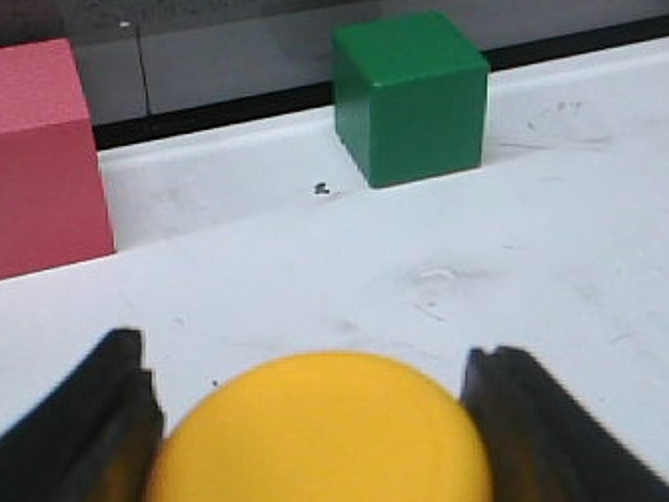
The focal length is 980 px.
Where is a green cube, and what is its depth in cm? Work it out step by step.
Location: (412, 75)
Edges: (398, 19), (425, 176)
Size in the image = √((425 − 398)² + (176 − 19)²) = 159 px
Actual size ≈ 6.5 cm
Depth = focal length × actual size ÷ size in the image = 980 × 6.5 ÷ 159 = 40.1 cm
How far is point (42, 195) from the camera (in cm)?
33.7
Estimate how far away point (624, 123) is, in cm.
42.7
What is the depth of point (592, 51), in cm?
48.5
